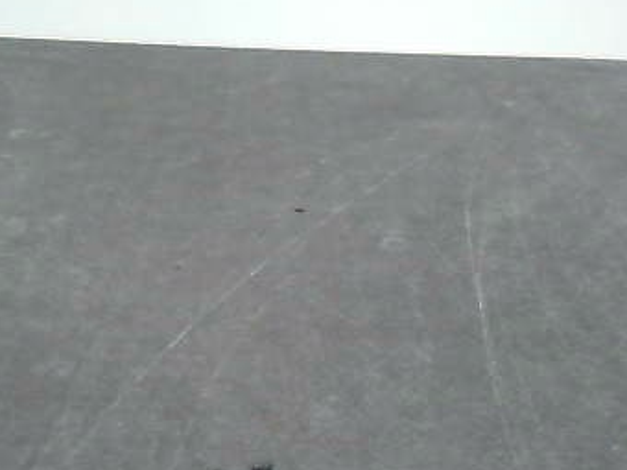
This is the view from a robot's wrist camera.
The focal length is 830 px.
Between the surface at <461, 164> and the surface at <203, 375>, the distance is 26.3 centimeters.
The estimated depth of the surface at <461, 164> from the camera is 52.7 centimeters.
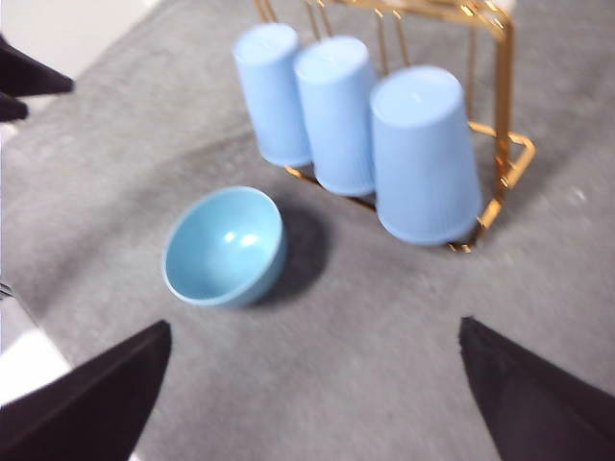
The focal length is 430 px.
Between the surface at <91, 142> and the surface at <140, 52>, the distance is 21.4 centimeters.
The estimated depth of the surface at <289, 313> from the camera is 39.1 centimeters.
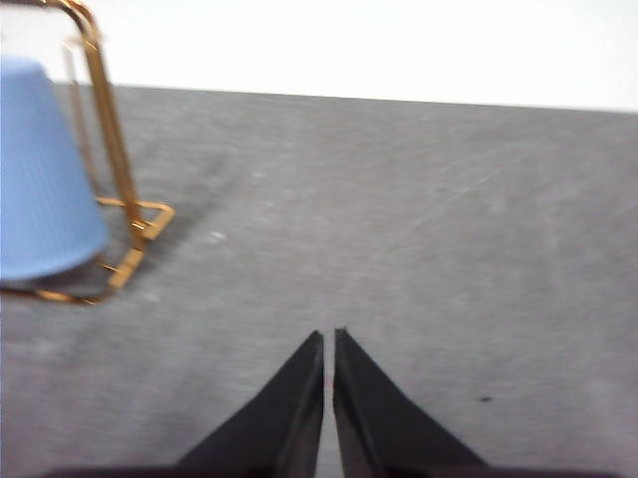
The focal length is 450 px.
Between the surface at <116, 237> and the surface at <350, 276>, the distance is 19.4 centimeters.
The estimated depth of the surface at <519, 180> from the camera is 45.6 centimeters.
